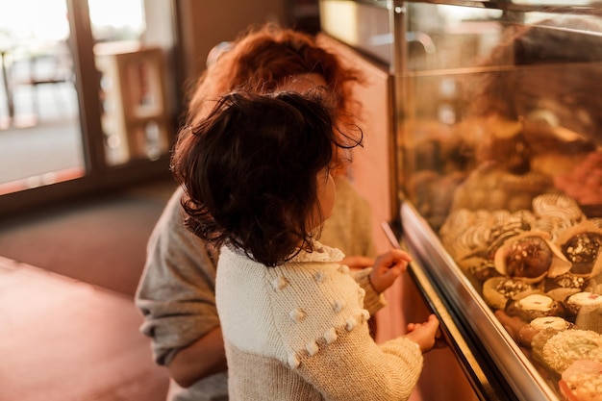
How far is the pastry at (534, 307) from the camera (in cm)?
126.8
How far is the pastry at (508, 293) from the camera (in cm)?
136.1
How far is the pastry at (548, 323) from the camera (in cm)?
118.6
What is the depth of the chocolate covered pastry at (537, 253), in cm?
142.1
